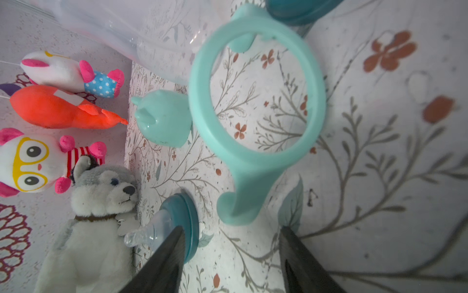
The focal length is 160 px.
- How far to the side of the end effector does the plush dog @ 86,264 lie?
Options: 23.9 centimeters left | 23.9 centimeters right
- 23.9 centimeters left
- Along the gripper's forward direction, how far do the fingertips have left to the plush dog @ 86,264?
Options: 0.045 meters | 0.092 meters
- 0.092 meters
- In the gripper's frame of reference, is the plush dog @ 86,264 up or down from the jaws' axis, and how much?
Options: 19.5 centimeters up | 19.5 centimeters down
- 19.5 centimeters down
